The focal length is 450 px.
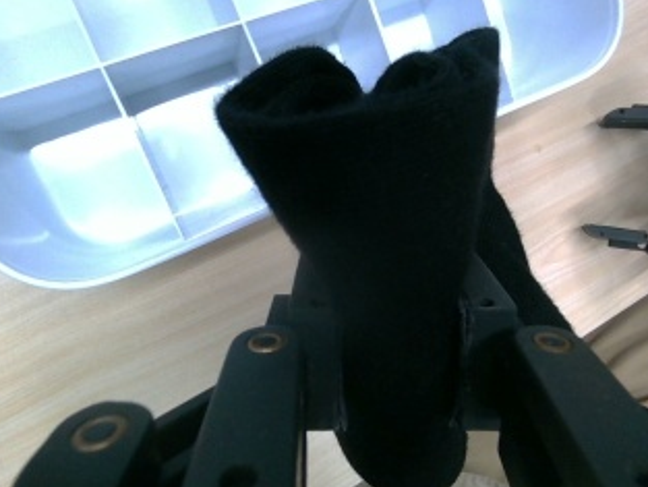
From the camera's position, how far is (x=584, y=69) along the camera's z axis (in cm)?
22.3

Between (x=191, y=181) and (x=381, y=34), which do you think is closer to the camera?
(x=381, y=34)

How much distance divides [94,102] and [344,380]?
0.203 meters

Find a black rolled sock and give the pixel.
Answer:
(388,233)

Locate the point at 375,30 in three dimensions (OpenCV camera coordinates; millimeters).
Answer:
(25, -104, 217)

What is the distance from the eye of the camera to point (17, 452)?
0.236m

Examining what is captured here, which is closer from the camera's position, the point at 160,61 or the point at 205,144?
the point at 160,61

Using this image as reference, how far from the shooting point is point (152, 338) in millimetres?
250

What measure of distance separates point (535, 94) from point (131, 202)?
212mm

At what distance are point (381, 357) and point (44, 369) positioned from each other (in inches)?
8.85

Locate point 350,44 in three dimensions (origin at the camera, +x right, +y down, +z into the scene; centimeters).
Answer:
(1.5, -11.0, 24.9)

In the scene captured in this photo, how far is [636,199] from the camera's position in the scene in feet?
1.129

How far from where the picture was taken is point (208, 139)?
9.68 inches

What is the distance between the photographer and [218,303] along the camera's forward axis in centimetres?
25.8

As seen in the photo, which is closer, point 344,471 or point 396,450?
point 396,450

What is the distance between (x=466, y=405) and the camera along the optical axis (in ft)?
0.260

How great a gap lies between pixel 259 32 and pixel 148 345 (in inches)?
6.81

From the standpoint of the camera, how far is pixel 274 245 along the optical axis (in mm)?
265
